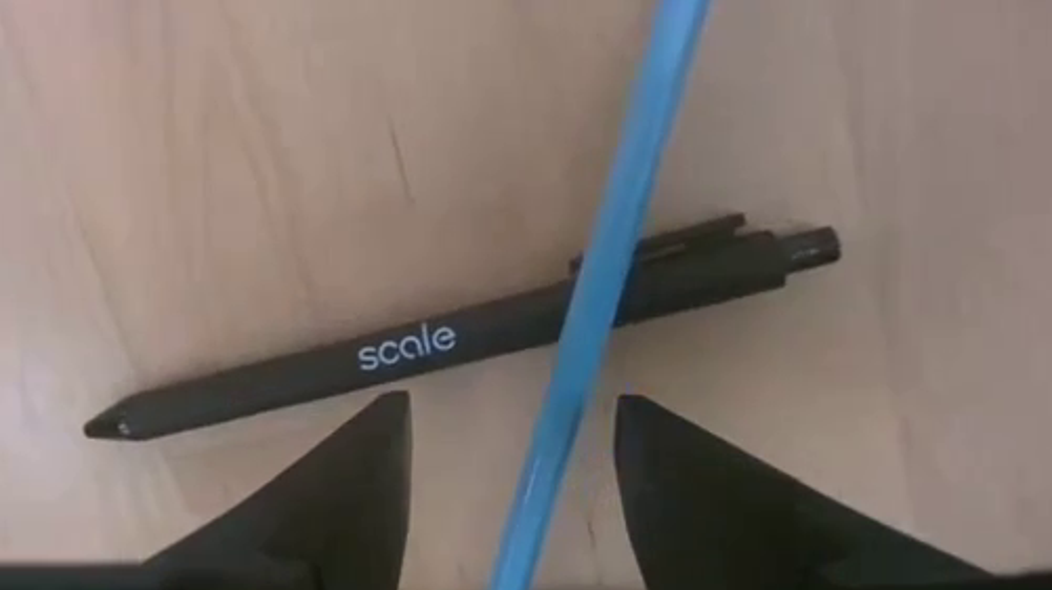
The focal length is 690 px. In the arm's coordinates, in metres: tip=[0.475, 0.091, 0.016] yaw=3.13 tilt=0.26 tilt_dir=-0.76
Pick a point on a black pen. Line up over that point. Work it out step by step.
Black pen: at (414, 345)
Going straight down, the gripper lands at: (530, 395)
Offset right in the picture: about -0.020 m
Offset up in the picture: about 0.011 m
Picture right, in the arm's axes = (cos(yaw), sin(yaw)) = (cos(3.13), sin(3.13)) = (-1.000, 0.012)
Picture up, in the arm's axes = (-sin(yaw), cos(yaw)) = (-0.012, -1.000)
Move = offset right * picture right + offset up * picture up = -0.020 * (-1.000, 0.012) + 0.011 * (-0.012, -1.000) = (0.020, -0.011) m
Goal = tip + move = (0.475, 0.091) + (0.020, -0.011) = (0.495, 0.080) m
Length of the move = sqrt(0.020^2 + (-0.011)^2) = 0.023 m
Lined up before moving (within 0.02 m)? 0.023 >= 0.02, so no
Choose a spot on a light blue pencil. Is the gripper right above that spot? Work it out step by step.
Light blue pencil: at (620, 196)
Going straight down, the gripper lands at: (530, 395)
Offset right in the picture: about 0.015 m
Offset up in the picture: about 0.037 m
Picture right, in the arm's axes = (cos(yaw), sin(yaw)) = (cos(3.13), sin(3.13)) = (-1.000, 0.012)
Picture up, in the arm's axes = (-sin(yaw), cos(yaw)) = (-0.012, -1.000)
Move = offset right * picture right + offset up * picture up = 0.015 * (-1.000, 0.012) + 0.037 * (-0.012, -1.000) = (-0.015, -0.037) m
Goal = tip + move = (0.475, 0.091) + (-0.015, -0.037) = (0.460, 0.054) m
Length of the move = sqrt((-0.015)^2 + (-0.037)^2) = 0.040 m
Lined up (within 0.02 m)? 0.040 >= 0.02, so no
